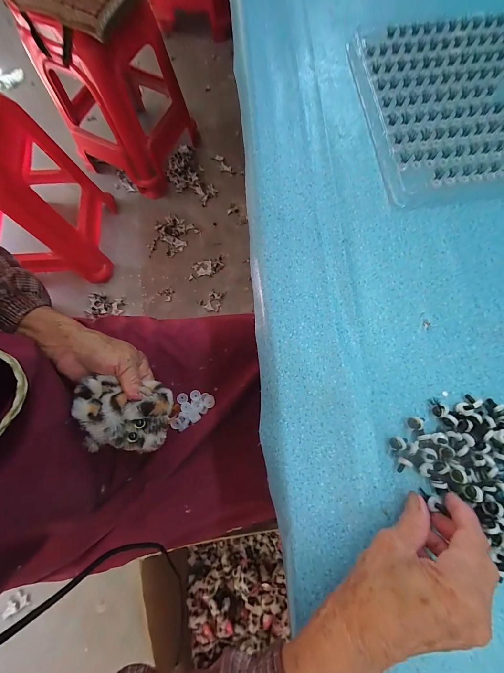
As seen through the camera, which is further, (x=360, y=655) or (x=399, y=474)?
(x=399, y=474)

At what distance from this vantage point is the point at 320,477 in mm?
260

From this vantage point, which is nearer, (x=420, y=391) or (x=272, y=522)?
(x=420, y=391)

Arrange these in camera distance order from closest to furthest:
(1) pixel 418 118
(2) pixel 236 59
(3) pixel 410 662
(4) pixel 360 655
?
(4) pixel 360 655 < (3) pixel 410 662 < (1) pixel 418 118 < (2) pixel 236 59

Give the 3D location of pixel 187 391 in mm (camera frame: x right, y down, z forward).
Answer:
(-105, 90, 446)

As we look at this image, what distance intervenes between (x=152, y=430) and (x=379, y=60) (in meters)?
0.548

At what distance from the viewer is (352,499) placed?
25.2 cm

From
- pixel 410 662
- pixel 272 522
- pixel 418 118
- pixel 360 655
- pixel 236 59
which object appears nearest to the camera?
pixel 360 655

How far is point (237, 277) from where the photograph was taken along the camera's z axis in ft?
3.616

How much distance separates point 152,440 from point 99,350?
121 mm

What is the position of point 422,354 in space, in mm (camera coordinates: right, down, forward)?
(178, 20, 287)

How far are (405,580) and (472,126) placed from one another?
483mm

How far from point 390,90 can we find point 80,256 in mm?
1056

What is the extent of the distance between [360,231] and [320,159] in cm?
10.5

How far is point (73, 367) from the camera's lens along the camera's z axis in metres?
0.303

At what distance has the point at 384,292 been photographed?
30.3 centimetres

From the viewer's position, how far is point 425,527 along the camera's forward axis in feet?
0.735

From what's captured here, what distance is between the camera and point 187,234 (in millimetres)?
1163

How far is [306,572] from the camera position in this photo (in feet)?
0.793

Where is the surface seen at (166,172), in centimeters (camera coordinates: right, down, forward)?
(-36.5, -69.5, 119.6)

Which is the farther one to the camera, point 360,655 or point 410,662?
point 410,662

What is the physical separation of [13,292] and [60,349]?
8.0 centimetres

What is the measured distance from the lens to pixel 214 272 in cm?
111.3
